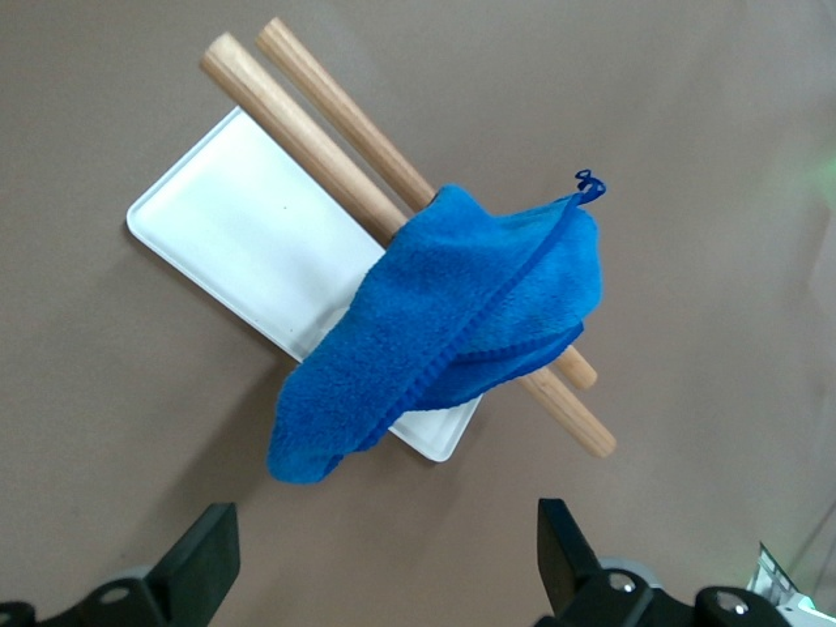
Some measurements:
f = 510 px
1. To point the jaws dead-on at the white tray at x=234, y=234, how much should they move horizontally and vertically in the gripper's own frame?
96 mm left / 99 mm up.
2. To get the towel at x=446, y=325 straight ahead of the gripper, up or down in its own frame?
Up.
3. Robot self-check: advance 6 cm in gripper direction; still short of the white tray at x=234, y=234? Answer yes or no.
Yes.
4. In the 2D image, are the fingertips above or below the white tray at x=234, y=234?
Below.
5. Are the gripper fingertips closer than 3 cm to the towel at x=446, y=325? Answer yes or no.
No.
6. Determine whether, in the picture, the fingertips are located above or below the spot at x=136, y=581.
Above.
